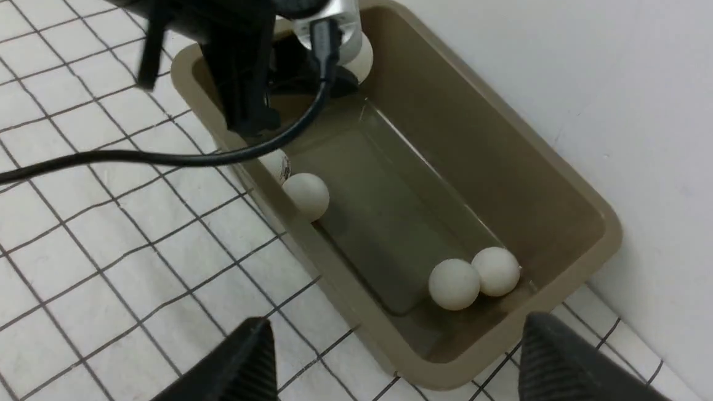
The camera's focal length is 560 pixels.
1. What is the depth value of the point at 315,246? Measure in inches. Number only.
13.6
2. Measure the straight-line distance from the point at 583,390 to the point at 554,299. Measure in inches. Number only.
11.7
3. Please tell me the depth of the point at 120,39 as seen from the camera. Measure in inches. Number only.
20.8
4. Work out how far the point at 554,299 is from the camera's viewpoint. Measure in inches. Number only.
14.4
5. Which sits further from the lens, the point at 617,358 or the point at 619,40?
point at 617,358
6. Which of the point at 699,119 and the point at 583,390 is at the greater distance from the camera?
point at 699,119
